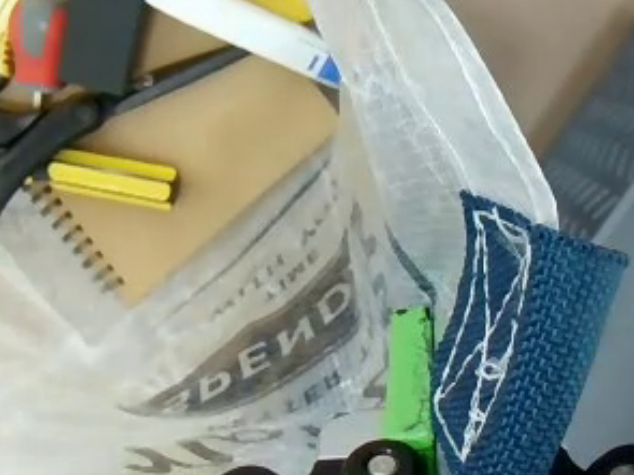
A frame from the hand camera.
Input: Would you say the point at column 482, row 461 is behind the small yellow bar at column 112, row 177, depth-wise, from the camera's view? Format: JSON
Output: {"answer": false}
